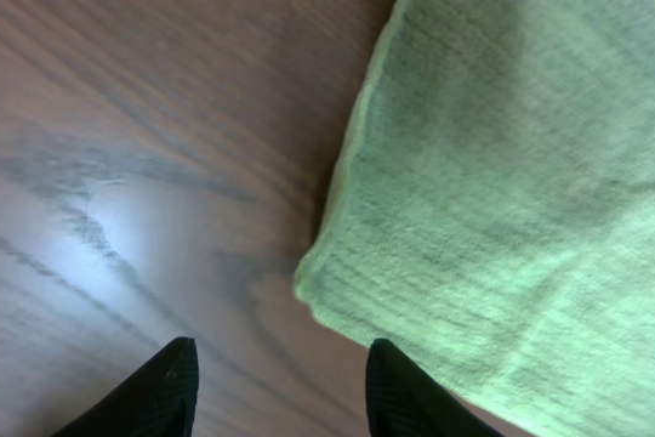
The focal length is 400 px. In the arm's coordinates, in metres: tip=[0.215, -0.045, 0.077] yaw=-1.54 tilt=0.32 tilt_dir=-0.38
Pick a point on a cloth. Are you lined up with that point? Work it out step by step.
Cloth: pixel (484, 259)
Going straight down, the gripper lands at: (250, 258)
Gap right in the picture ≈ 0.117 m
Gap up in the picture ≈ -0.004 m
Picture right, in the arm's axes = (cos(yaw), sin(yaw)) = (cos(-1.54), sin(-1.54)) = (0.031, -1.000)
Picture up, in the arm's axes = (-sin(yaw), cos(yaw)) = (1.000, 0.031)
Move = gap right * picture right + gap up * picture up = 0.117 * (0.031, -1.000) + (-0.004) * (1.000, 0.031) = (0.000, -0.117) m
Goal = tip + move = (0.215, -0.045) + (0.000, -0.117) = (0.215, -0.162) m
Length of the move = sqrt(0.000^2 + (-0.117)^2) = 0.117 m
Lined up (within 0.02 m)? 0.117 >= 0.02, so no
